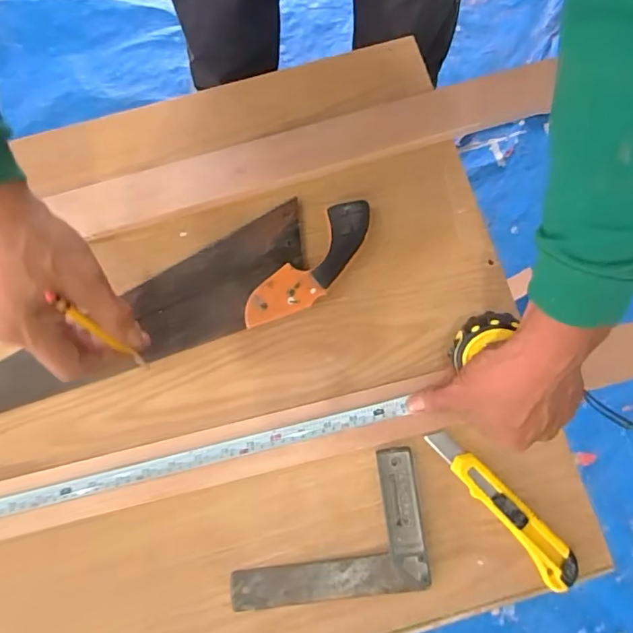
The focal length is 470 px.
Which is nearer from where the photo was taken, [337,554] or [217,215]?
[337,554]

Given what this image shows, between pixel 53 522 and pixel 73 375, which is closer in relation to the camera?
pixel 73 375

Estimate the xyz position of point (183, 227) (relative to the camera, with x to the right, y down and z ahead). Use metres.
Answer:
(-0.146, -0.098, 0.521)

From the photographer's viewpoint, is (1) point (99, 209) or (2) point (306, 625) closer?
(2) point (306, 625)

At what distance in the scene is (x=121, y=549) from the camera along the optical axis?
45.3cm

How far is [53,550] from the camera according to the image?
0.448 m

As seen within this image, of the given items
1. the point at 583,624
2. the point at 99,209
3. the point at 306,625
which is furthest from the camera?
the point at 583,624

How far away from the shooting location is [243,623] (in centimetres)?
44.5

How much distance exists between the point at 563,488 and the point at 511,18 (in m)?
1.317

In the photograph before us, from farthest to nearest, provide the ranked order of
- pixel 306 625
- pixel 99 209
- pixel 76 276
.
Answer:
pixel 99 209 > pixel 306 625 > pixel 76 276

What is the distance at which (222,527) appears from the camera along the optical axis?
45.7cm

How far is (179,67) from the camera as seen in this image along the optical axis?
1254 millimetres

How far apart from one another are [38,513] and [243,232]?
1.101ft

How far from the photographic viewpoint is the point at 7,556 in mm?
445

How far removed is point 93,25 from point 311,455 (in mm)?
1446

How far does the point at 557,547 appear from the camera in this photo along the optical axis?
44.5cm

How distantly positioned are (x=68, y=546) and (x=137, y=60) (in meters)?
1.245

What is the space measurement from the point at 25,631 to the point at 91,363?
283 mm

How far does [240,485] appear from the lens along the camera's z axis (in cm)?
45.9

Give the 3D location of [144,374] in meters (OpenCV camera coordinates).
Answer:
(-0.175, 0.059, 0.484)

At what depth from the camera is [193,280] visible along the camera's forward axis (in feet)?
1.650

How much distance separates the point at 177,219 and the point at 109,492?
0.285 meters

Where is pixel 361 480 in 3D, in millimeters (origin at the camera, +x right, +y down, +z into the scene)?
(44, 160, 462)
